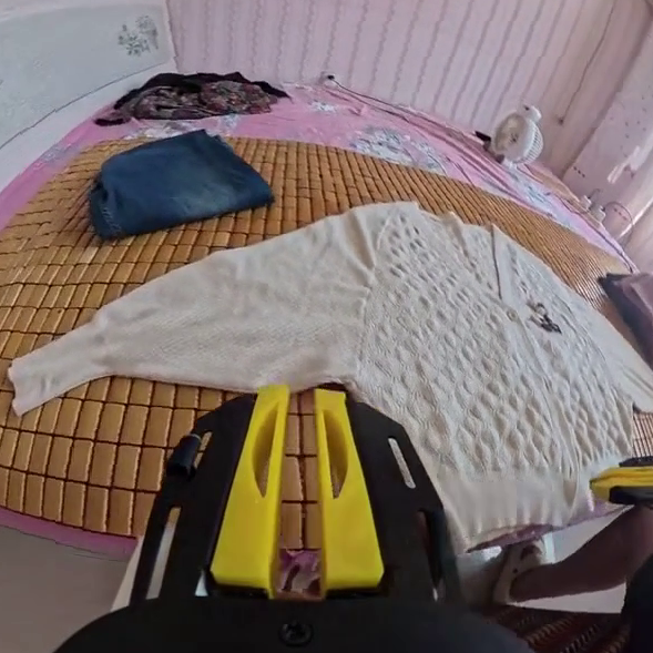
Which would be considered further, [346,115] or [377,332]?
[346,115]

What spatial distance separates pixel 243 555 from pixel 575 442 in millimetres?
435

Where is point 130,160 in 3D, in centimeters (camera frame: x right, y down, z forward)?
(-33.7, -31.3, 45.7)

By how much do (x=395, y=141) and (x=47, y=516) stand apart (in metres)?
1.15

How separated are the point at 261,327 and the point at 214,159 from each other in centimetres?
36.8

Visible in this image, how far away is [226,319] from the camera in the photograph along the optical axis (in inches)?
12.26

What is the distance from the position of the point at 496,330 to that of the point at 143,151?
2.186ft

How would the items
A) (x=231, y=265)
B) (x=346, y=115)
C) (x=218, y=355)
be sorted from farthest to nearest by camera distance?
(x=346, y=115)
(x=231, y=265)
(x=218, y=355)

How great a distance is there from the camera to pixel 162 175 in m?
0.44

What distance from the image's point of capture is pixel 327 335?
1.051 ft

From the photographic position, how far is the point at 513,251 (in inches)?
23.20

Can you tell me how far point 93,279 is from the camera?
0.33 m

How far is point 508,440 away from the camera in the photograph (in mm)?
288

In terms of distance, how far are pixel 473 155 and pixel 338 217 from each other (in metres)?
0.94

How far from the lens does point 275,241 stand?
415 millimetres

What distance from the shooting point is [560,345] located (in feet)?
1.39

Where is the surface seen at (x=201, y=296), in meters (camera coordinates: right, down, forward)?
(-0.135, -0.036, 0.326)

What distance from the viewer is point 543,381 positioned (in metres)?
0.36

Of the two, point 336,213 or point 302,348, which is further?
point 336,213

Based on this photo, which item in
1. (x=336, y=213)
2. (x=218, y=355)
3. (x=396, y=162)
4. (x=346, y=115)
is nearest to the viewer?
(x=218, y=355)

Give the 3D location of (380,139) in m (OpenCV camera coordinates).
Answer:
(0.171, -0.588, 0.892)

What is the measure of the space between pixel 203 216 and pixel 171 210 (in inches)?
1.88

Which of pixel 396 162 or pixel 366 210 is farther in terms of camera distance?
pixel 396 162
